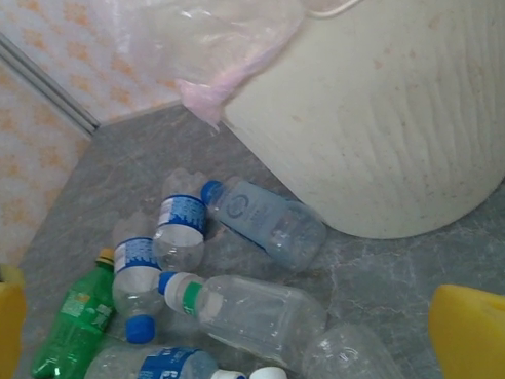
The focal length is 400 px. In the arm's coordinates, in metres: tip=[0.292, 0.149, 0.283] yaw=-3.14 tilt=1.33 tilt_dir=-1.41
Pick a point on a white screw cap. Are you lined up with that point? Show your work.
White screw cap: pixel (271, 377)
Spot straight below the gripper: below the image
Gap right in the image ≈ -0.107 m
Gap up in the image ≈ 0.064 m
Image right, in the arm's axes = (cos(yaw), sin(yaw)) = (cos(-3.14), sin(-3.14)) = (-1.000, -0.002)
Image up, in the arm's axes = (-sin(yaw), cos(yaw)) = (0.002, -1.000)
Move = gap right × image right + gap up × image up = -0.107 × (-1.000, -0.002) + 0.064 × (0.002, -1.000) = (0.107, -0.064) m
New position = tip + move = (0.292, 0.149) + (0.107, -0.064) = (0.399, 0.085) m
Distance to move = √(0.107² + (-0.064)²) = 0.125 m
Lined up (within 0.02 m)? 0.125 ≥ 0.02, so no
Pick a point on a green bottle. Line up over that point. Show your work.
Green bottle: pixel (66, 353)
Spot straight below the gripper: below the image
Gap right in the image ≈ -0.364 m
Gap up in the image ≈ 0.133 m
Image right, in the arm's axes = (cos(yaw), sin(yaw)) = (cos(-3.14), sin(-3.14)) = (-1.000, -0.002)
Image up, in the arm's axes = (-sin(yaw), cos(yaw)) = (0.002, -1.000)
Move = gap right × image right + gap up × image up = -0.364 × (-1.000, -0.002) + 0.133 × (0.002, -1.000) = (0.364, -0.132) m
New position = tip + move = (0.292, 0.149) + (0.364, -0.132) = (0.656, 0.017) m
Distance to move = √(0.364² + (-0.132)²) = 0.387 m
Lined up before moving (within 0.02 m)? 0.387 ≥ 0.02, so no
